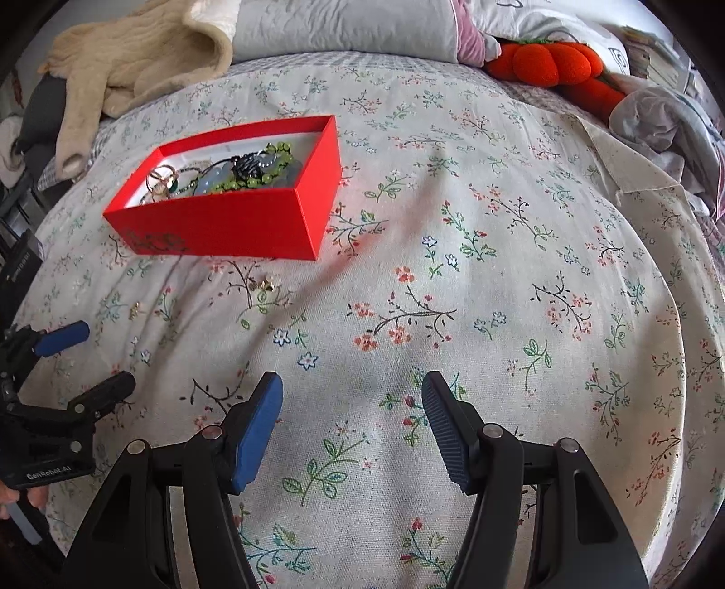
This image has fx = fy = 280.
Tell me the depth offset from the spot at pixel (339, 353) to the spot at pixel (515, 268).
Around 24 millimetres deeper.
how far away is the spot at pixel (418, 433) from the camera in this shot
It's 120 millimetres away.
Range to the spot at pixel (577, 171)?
That's 257 millimetres.
